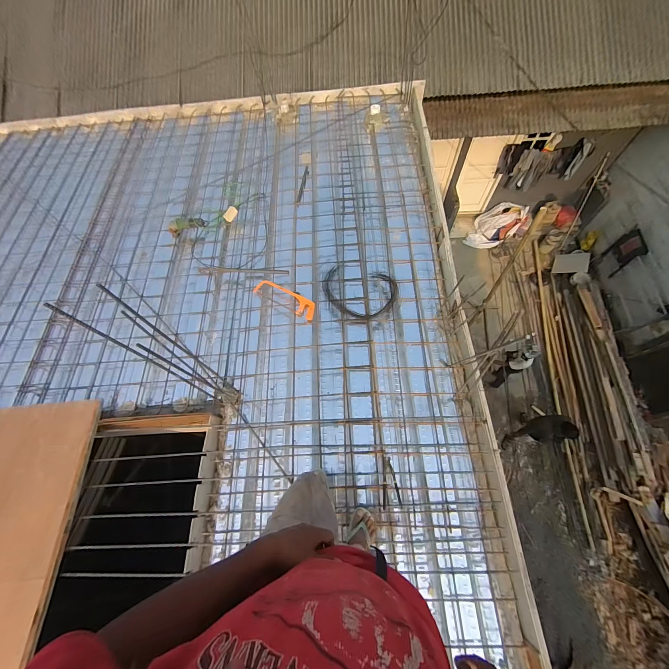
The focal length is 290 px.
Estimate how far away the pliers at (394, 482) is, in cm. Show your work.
Edge pixels: (385, 456), (401, 505)
True span across the line of sight ≈ 24.9 cm
Apparent span = √((401 - 385)² + (505 - 456)²) = 52 px
Depth = focal length · true span / apparent span = 290 · 24.9 / 52 = 138.9 cm
